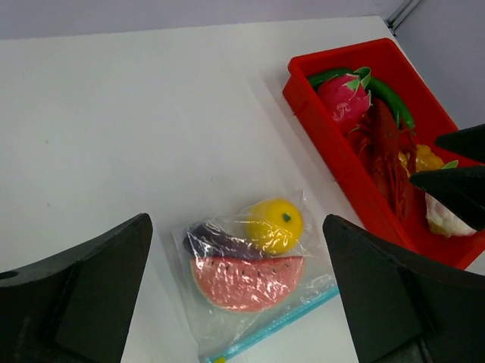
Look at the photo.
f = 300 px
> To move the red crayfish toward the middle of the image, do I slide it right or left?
Left.
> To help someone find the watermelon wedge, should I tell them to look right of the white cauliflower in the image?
No.
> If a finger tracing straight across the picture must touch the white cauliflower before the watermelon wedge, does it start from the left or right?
Right.
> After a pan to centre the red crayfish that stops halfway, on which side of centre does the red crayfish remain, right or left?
Right.
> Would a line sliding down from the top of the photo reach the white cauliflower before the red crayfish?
No.
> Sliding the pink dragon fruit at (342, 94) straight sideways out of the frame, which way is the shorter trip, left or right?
Right.
